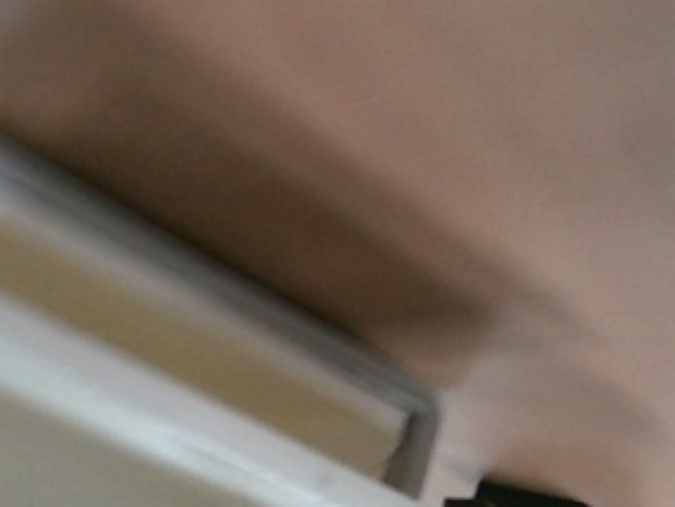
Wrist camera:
1. I want to know how far the spot at (445, 234) is from the camera. Give it in m.
I'd say 0.317 metres.
2. What's the camera depth reading for the spot at (51, 75) (m)?
The spot at (51, 75) sits about 0.317 metres away.
3. distance camera the spot at (414, 303)
Give it in m.
Around 0.384 metres.
4. Which of the spot at (558, 239) and the spot at (231, 325) is at the front, depth-wise?
The nearer one is the spot at (558, 239).
